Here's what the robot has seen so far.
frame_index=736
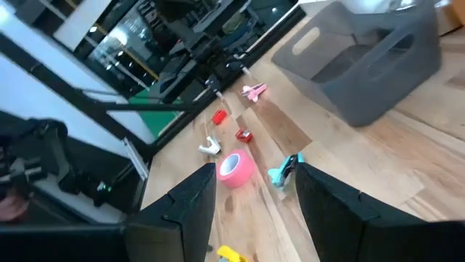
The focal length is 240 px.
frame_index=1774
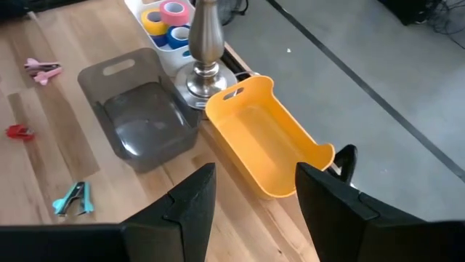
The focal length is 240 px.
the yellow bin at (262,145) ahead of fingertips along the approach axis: 0.317m
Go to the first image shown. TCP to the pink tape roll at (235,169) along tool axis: 0.219m
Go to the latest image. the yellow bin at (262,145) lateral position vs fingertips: 0.037m to the right
